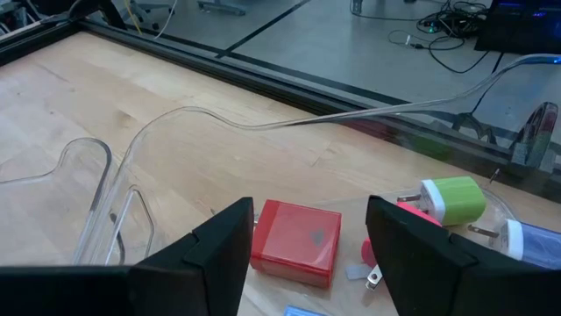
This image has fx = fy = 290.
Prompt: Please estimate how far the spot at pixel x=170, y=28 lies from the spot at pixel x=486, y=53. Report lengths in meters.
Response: 2.66 metres

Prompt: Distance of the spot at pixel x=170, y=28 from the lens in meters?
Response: 2.77 metres

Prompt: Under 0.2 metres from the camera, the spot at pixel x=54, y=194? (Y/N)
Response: N

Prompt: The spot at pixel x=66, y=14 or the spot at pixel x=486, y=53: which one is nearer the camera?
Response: The spot at pixel x=66, y=14

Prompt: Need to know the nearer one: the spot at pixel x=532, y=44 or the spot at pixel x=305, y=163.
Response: The spot at pixel x=305, y=163

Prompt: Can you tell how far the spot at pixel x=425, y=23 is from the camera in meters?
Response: 2.14 metres

